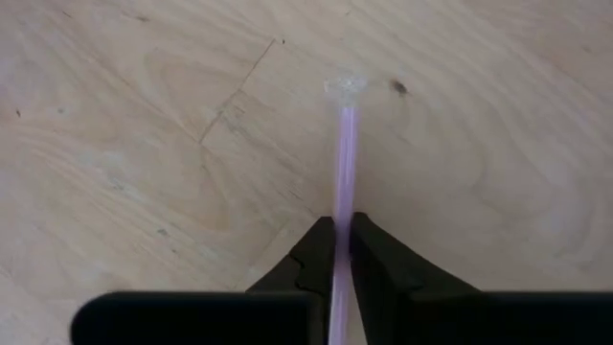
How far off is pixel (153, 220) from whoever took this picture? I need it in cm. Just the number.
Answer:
11.5
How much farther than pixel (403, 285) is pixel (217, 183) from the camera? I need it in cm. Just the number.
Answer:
5.1
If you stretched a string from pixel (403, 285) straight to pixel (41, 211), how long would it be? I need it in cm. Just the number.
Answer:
13.8
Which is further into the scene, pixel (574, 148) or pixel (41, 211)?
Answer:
pixel (41, 211)
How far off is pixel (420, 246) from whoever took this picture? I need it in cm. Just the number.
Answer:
10.4
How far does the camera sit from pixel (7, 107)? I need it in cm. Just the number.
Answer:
12.0
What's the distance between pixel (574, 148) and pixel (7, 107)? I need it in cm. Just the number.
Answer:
20.3
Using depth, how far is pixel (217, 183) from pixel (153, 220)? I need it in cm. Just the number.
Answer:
2.9
